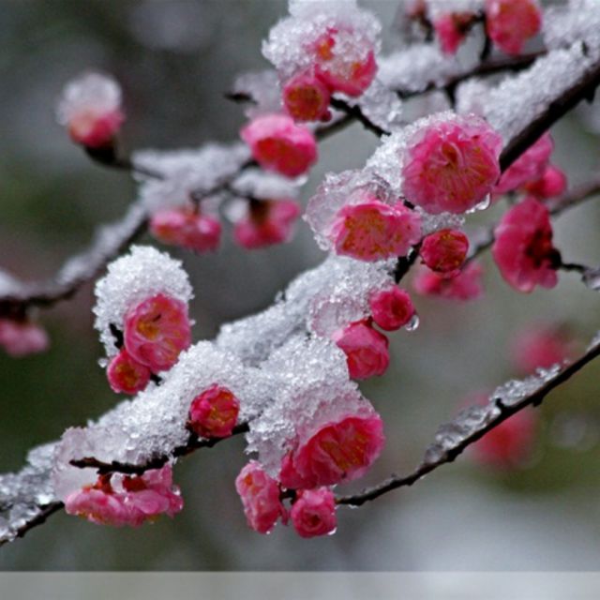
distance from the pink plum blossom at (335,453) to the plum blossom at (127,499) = 5 centimetres.
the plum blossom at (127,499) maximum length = 3 centimetres.
